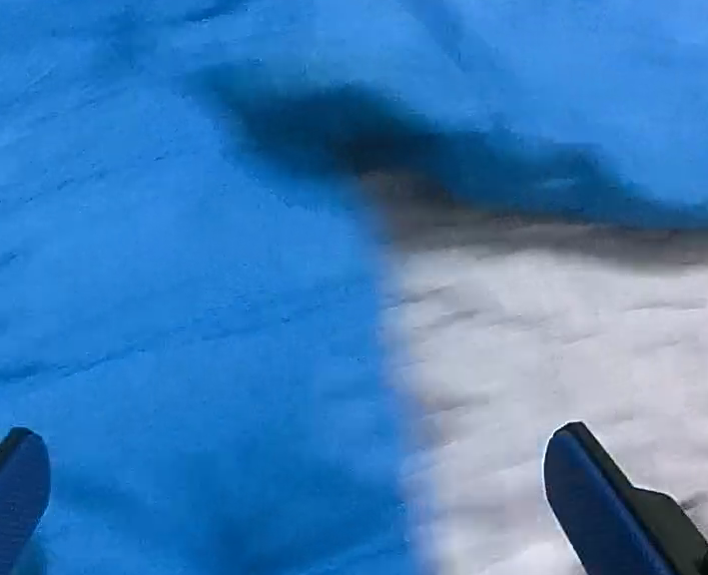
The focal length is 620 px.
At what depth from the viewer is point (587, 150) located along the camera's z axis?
0.17m

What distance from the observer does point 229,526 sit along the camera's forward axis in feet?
0.46

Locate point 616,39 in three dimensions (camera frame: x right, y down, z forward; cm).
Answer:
(10.8, -9.7, 21.6)

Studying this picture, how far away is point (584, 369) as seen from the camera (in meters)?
0.17

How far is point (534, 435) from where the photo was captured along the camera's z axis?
6.49 inches

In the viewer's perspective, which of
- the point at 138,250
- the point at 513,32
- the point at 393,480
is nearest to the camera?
the point at 393,480

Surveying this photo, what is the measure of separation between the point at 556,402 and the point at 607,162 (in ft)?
0.24

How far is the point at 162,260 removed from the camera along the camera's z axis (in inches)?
6.66

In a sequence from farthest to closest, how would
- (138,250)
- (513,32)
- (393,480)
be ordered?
(513,32), (138,250), (393,480)

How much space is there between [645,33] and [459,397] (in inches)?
6.90

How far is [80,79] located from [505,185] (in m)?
0.16

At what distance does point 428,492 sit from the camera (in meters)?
0.16

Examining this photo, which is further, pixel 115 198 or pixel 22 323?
pixel 115 198

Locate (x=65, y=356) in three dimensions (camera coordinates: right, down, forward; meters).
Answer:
(-0.078, 0.020, 0.153)

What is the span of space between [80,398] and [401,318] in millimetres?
94

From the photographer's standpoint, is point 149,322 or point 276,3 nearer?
point 149,322

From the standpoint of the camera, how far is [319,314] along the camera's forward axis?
0.539 feet

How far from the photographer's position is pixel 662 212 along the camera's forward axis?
17.5cm

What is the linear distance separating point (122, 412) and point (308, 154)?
3.79 inches

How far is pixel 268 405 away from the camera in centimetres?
15.2

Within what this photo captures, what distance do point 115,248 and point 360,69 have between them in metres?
0.09

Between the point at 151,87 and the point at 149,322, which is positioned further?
the point at 151,87

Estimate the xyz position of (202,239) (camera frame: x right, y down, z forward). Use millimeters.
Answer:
(-44, -14, 174)
